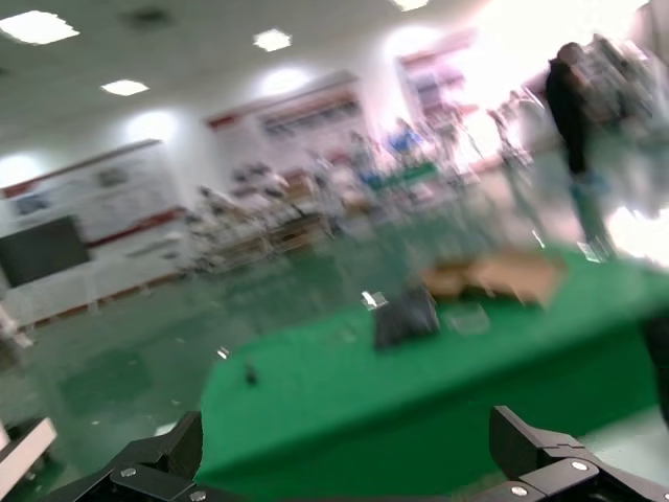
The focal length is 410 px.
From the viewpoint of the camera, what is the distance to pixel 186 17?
5587 millimetres

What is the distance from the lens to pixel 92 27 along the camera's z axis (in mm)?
5163

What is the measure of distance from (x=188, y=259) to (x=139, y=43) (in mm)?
3483

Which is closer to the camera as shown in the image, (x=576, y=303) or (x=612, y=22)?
(x=576, y=303)

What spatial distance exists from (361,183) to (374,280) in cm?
336.1

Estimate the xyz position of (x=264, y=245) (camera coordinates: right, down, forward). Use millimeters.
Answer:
(-1204, -73, 7419)

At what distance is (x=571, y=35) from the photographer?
23.355 ft

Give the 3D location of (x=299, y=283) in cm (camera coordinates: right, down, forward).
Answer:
(-42.7, 45.9, 544.8)

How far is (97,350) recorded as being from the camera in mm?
5120

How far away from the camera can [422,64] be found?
25.564 ft

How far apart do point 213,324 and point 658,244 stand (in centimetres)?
438.4

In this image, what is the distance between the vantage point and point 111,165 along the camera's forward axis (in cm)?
693.4

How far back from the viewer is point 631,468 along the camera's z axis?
0.497m

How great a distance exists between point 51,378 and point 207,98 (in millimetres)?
5079

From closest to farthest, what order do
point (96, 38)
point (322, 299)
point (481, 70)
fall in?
point (322, 299), point (96, 38), point (481, 70)

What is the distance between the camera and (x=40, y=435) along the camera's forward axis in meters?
2.431

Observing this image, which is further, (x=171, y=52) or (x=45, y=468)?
(x=171, y=52)

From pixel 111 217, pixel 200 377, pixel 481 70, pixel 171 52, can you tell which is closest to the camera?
pixel 200 377

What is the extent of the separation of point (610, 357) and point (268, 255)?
22.347ft

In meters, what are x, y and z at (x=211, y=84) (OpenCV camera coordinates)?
(-2.166, -2.977, 7.362)

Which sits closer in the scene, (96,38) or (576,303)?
(576,303)

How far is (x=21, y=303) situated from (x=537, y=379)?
7826 millimetres

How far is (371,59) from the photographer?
7.816 metres
